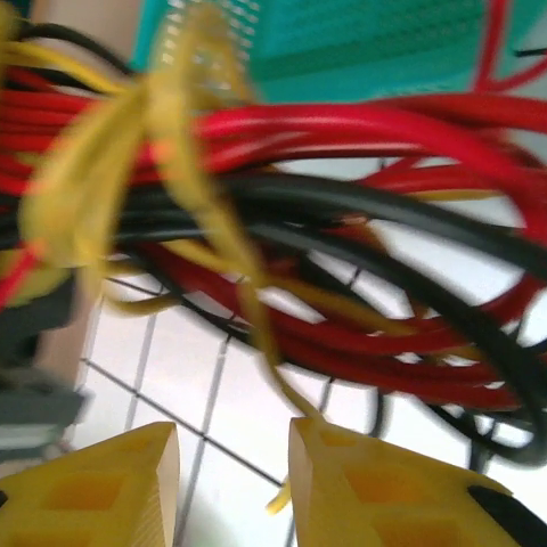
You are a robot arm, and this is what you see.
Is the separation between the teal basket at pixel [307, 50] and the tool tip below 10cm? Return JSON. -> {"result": false}
